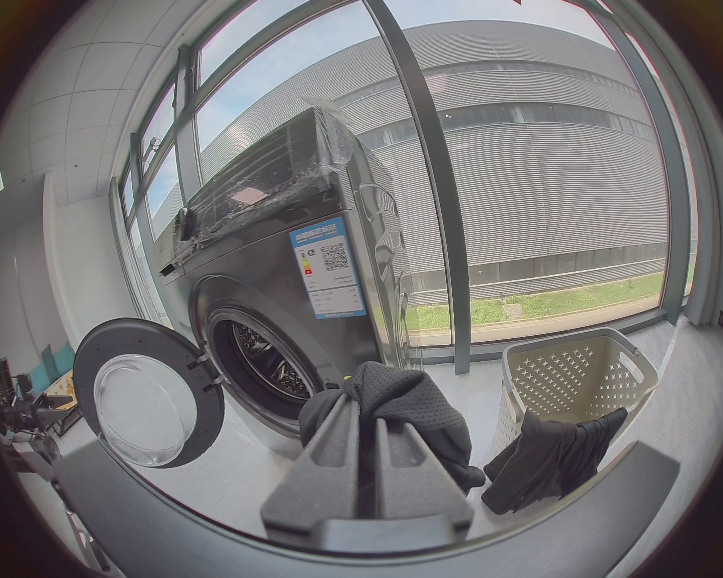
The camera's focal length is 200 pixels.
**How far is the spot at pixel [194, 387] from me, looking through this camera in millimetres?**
389 mm.

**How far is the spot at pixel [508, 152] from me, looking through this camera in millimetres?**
544 mm.

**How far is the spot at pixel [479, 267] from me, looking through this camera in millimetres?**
760 mm.

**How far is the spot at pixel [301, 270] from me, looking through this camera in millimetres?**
226 mm.

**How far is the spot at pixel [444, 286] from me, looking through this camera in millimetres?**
818 mm.

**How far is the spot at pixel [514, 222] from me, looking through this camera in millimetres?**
644 mm.

